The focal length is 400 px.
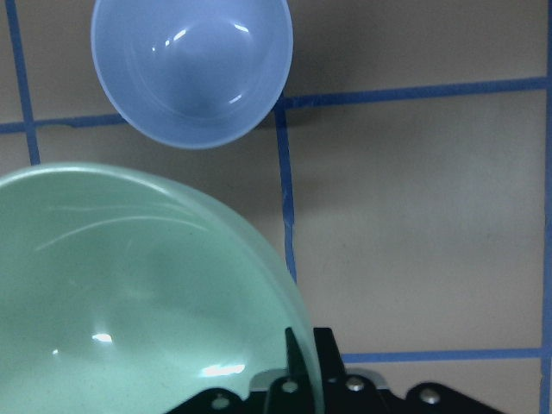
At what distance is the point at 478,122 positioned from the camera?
35.1 centimetres

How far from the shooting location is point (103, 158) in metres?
0.379

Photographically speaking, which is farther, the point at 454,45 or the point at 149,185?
the point at 454,45

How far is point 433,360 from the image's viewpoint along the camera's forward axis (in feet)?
1.259

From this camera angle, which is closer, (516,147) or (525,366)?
(516,147)

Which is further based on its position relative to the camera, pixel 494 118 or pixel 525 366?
pixel 525 366

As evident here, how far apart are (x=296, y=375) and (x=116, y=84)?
267 millimetres

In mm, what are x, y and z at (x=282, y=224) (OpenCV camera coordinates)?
(4, 15, 376)

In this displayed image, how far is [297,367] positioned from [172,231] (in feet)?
0.262

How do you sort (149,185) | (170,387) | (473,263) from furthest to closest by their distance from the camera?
(473,263), (170,387), (149,185)

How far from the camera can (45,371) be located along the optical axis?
17.6 cm

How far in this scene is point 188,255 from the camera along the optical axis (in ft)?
0.575

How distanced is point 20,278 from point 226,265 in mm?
87

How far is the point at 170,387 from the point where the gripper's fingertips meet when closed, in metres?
0.070

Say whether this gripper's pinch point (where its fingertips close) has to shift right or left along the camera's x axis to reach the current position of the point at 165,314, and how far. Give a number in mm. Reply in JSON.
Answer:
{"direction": "left", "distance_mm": 64}

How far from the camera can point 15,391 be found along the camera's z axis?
17.0 centimetres

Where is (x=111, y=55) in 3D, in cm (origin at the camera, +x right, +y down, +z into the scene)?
(-12.7, -11.7, 30.6)

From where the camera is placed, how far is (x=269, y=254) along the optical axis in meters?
0.171

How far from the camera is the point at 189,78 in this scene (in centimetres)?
35.2

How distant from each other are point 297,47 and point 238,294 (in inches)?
10.07

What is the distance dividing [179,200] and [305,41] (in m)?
0.255

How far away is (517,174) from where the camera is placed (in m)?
0.355

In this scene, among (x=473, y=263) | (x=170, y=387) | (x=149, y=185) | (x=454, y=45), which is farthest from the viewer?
(x=473, y=263)

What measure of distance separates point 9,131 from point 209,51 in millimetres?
211

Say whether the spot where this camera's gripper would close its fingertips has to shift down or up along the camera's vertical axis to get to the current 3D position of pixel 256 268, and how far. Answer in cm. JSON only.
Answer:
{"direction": "up", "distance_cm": 3.4}

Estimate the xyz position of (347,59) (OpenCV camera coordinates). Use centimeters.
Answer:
(6.0, -13.1, 35.2)

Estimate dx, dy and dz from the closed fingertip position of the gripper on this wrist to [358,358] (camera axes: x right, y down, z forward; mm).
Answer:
(65, 88, 229)
